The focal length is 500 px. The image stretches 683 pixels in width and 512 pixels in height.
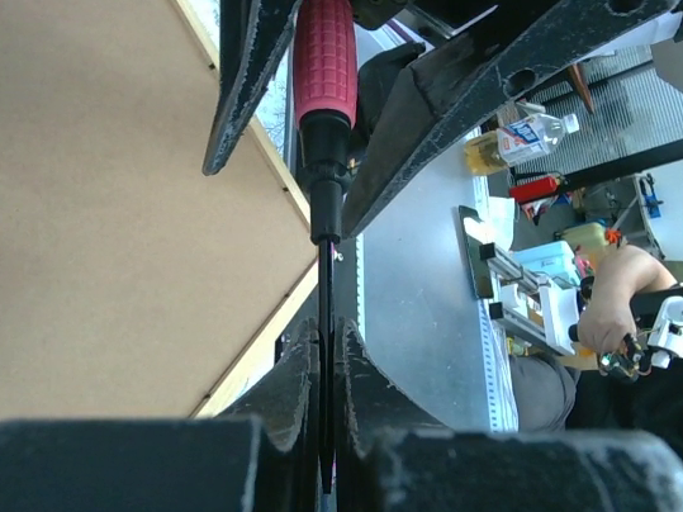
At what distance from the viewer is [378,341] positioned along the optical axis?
56.2 cm

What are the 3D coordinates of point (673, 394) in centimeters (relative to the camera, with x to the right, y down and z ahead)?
(64.9, 27.1, 96.5)

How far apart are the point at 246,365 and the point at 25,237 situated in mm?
179

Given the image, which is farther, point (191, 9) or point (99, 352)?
point (191, 9)

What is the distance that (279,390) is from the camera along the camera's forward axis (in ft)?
0.290

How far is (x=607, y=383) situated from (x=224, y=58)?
1.133m

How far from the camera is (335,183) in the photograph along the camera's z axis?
5.81 inches

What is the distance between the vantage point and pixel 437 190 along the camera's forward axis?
2.650ft

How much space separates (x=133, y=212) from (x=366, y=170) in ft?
0.712

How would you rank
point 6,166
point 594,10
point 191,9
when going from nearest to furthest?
point 594,10, point 6,166, point 191,9

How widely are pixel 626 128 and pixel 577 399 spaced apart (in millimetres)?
3982

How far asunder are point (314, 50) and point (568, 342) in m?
1.043

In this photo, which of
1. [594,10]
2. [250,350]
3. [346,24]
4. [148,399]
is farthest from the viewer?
[250,350]

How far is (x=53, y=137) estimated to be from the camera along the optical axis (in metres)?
0.308

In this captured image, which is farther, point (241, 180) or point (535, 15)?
point (241, 180)

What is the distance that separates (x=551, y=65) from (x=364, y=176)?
0.241 ft

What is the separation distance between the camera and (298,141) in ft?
1.735

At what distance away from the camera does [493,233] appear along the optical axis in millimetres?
978

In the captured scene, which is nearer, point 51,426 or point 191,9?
point 51,426

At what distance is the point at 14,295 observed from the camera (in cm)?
26.8

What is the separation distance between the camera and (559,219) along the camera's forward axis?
15.508 ft

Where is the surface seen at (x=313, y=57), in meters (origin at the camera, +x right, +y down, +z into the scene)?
(-0.009, -0.064, 0.160)

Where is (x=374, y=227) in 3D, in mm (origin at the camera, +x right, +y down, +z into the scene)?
(40, -35, 613)
